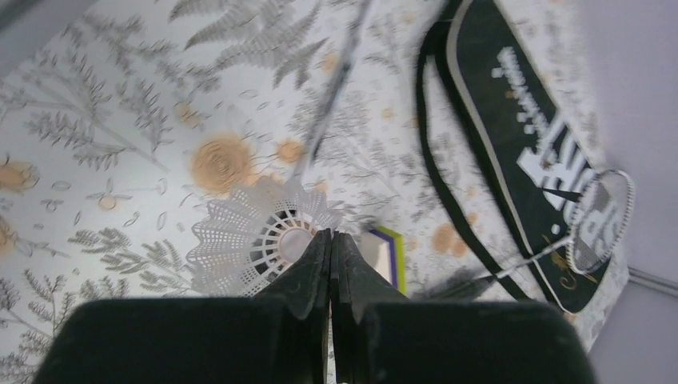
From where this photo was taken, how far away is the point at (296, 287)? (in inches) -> About 3.3 inches
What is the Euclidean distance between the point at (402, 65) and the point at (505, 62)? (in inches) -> About 5.6 inches
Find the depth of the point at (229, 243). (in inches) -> About 10.7 inches
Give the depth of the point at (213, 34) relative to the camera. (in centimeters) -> About 23.4 centimeters
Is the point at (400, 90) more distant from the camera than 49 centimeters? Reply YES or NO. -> NO
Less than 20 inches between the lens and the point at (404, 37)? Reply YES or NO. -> YES
